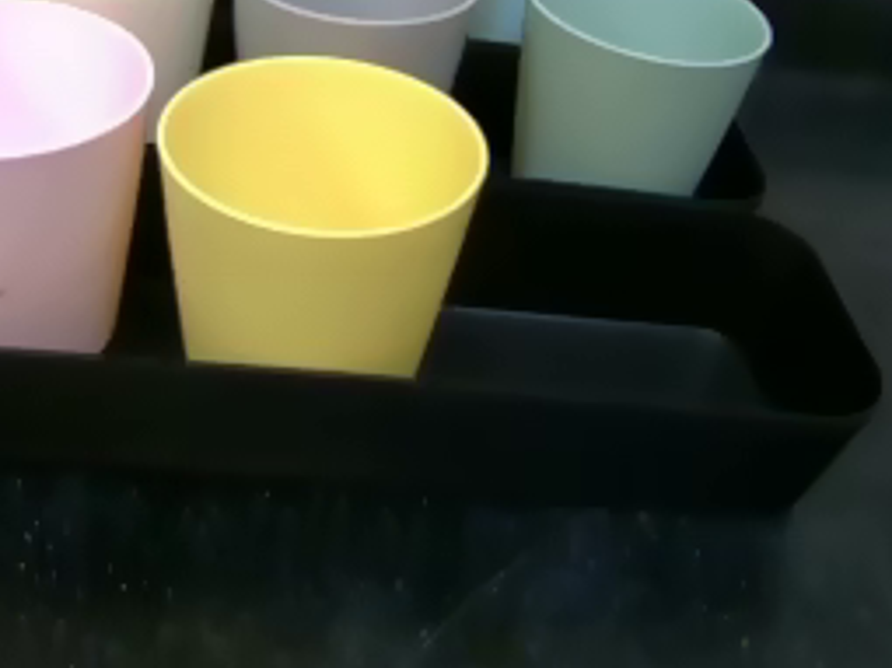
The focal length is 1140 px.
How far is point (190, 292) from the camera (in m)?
0.281
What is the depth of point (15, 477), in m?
0.285
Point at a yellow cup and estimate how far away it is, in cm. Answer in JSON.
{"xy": [323, 152], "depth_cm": 31.9}
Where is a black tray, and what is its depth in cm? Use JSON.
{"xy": [687, 323], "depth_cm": 36.4}
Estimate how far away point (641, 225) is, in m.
0.346
